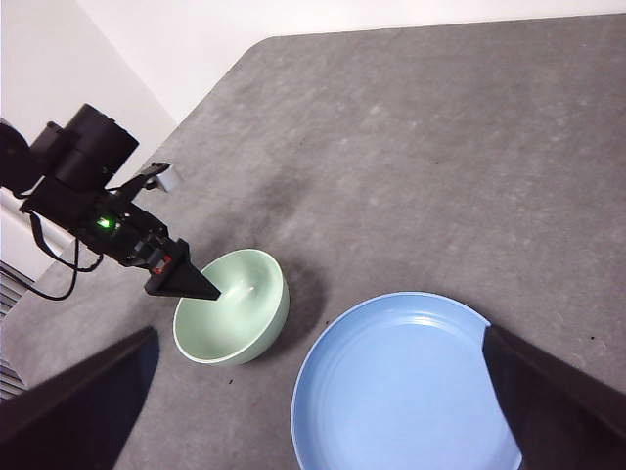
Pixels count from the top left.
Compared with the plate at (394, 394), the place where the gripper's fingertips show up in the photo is higher.
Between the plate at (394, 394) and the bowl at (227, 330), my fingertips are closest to the plate.
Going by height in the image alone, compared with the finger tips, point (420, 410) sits lower.
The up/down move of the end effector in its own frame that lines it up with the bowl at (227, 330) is 21.3 cm down.
